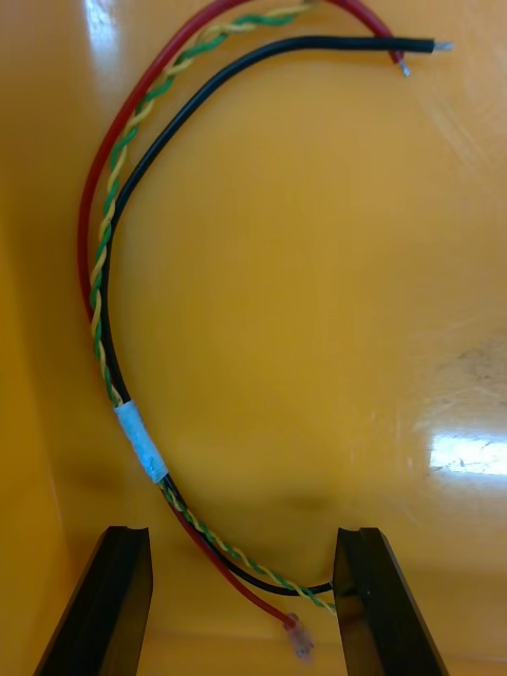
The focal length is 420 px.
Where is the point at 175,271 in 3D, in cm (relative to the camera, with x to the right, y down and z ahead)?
(-1.4, -1.4, 8.8)

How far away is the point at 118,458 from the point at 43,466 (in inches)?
0.81

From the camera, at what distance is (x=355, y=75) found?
72 mm

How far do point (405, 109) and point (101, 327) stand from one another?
0.242 ft

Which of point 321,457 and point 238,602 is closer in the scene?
point 321,457

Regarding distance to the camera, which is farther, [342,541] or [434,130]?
[342,541]

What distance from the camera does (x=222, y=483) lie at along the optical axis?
0.11 metres

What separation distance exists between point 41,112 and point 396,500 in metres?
0.12

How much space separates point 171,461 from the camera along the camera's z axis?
10.8 cm

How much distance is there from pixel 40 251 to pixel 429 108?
0.265 feet

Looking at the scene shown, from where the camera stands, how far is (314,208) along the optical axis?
0.08 meters

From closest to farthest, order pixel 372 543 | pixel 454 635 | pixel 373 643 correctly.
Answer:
pixel 373 643 → pixel 372 543 → pixel 454 635

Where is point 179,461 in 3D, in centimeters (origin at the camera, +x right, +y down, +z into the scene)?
(-1.7, 3.2, 10.8)

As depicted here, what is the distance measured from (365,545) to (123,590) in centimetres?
5.4

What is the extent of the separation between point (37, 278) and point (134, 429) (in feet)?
0.13

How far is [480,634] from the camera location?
0.417 ft

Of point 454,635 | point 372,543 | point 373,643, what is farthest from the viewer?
point 454,635

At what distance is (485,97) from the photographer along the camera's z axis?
0.236 feet

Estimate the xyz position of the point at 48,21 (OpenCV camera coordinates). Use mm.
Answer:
(-34, -55, 71)

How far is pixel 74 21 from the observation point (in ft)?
0.23

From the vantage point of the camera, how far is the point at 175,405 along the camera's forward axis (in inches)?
3.99

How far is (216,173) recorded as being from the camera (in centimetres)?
8.0

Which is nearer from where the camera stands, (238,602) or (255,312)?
(255,312)
